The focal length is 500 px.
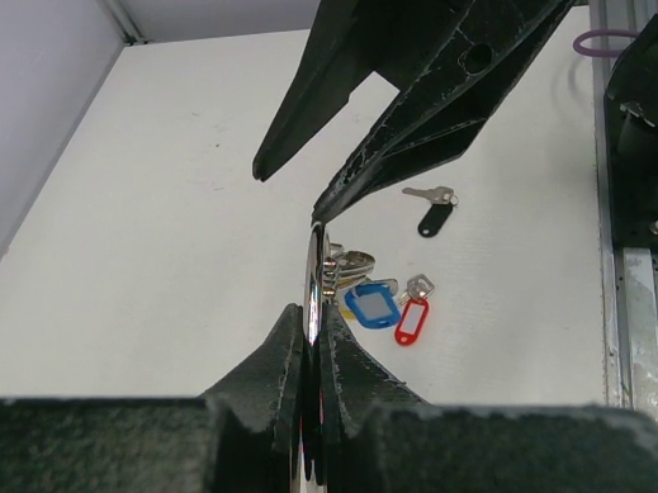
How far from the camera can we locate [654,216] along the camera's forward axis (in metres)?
0.452

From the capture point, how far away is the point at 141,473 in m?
0.031

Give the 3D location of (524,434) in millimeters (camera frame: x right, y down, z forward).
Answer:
(13, 12, 33)

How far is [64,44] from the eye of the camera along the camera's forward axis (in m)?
0.753

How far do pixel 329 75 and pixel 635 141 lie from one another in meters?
0.381

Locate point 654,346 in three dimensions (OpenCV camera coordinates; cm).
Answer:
(26.3, 8.1, 40.4)

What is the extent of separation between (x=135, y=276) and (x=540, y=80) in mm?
516

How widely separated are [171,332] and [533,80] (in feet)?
1.611

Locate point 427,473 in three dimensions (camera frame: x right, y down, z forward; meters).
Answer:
(0.006, 0.014, 0.031)

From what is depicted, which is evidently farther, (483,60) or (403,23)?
(403,23)

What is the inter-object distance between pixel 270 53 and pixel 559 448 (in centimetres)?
75.5

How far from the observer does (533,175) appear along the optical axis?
20.09 inches

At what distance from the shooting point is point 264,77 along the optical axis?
0.695 m

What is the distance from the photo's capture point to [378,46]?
7.82 inches

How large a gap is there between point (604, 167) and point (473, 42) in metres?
0.408

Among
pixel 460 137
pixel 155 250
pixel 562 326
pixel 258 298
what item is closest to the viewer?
pixel 460 137

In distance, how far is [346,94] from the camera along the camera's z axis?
204 millimetres

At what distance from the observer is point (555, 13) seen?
0.158 metres

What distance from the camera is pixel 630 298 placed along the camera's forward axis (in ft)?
1.404

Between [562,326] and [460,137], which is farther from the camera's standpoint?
[562,326]

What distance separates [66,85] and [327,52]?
738mm

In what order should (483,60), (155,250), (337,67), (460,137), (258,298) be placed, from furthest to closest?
(155,250)
(258,298)
(460,137)
(337,67)
(483,60)

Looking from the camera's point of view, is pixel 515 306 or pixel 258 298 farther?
pixel 258 298
